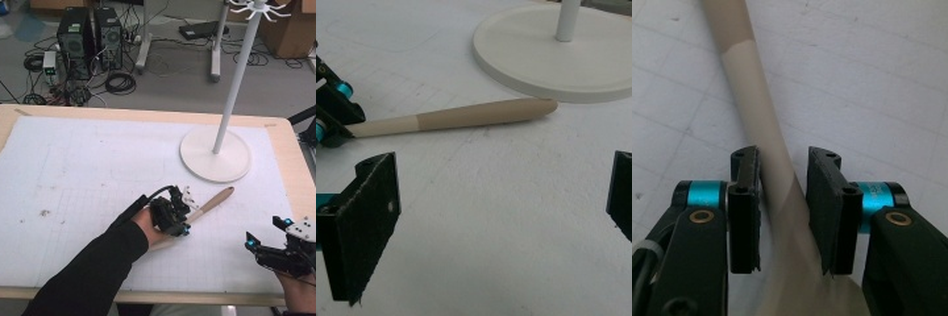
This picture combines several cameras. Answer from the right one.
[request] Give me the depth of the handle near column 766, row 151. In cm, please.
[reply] around 9.8 cm
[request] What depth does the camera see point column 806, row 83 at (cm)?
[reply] around 12.4 cm
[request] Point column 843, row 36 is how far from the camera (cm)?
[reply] around 13.2 cm
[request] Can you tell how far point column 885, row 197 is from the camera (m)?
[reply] around 0.077 m
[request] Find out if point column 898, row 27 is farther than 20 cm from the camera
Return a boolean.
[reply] false
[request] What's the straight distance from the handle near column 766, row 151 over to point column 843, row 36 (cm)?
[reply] around 7.1 cm
